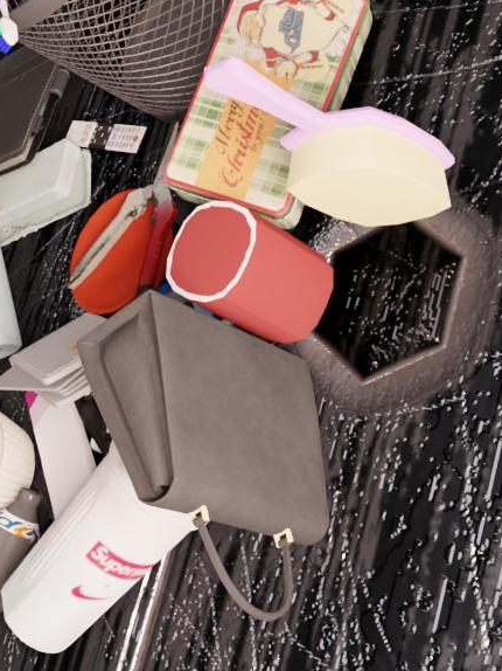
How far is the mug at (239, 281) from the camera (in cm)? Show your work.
Edges: (177, 234), (324, 313)
Actual span parallel to the image plane: about 12.9 cm
Span in the image = sqrt((324 - 177)^2 + (313 - 234)^2) = 167 px
Focal length: about 1070 px
Depth = focal length * actual span / span in the image = 1070 * 12.9 / 167 = 82.7 cm
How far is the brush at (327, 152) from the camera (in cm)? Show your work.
Edges: (202, 73), (453, 163)
Actual span parallel to the image plane: about 18.0 cm
Span in the image = sqrt((453 - 202)^2 + (163 - 73)^2) = 267 px
Depth = focal length * actual span / span in the image = 1070 * 18.0 / 267 = 72.1 cm
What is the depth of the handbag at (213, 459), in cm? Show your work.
Edges: (113, 315), (321, 537)
Actual span parallel to the image plane: about 20.2 cm
Span in the image = sqrt((321 - 113)^2 + (537 - 315)^2) = 304 px
Depth = focal length * actual span / span in the image = 1070 * 20.2 / 304 = 71.1 cm
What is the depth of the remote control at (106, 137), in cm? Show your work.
Edges: (66, 133), (142, 140)
Actual span parallel to the image plane: about 7.9 cm
Span in the image = sqrt((142 - 66)^2 + (140 - 133)^2) = 76 px
Depth = focal length * actual span / span in the image = 1070 * 7.9 / 76 = 111.2 cm
